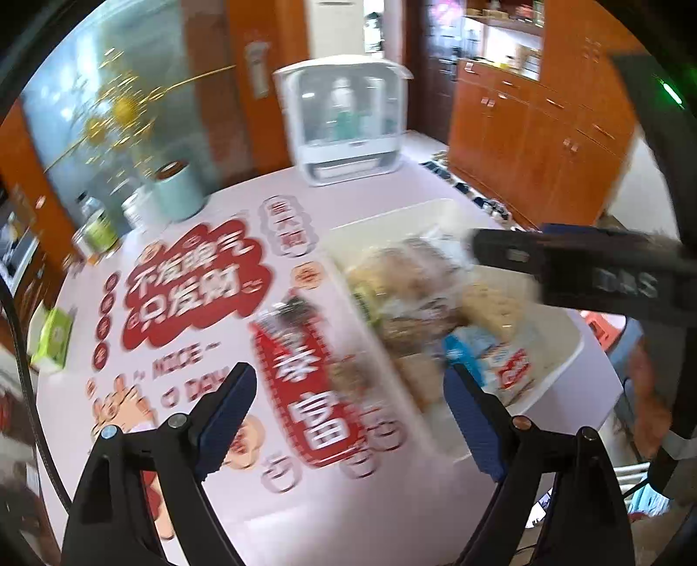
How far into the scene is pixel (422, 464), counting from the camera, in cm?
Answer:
24.9 centimeters
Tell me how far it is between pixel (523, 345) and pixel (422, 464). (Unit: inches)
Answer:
7.7 inches
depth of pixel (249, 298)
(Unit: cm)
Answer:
39.8 centimeters
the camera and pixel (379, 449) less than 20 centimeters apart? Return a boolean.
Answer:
false
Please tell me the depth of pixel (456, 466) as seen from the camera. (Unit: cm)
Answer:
24.2 centimeters
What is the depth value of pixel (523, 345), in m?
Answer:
0.287 meters
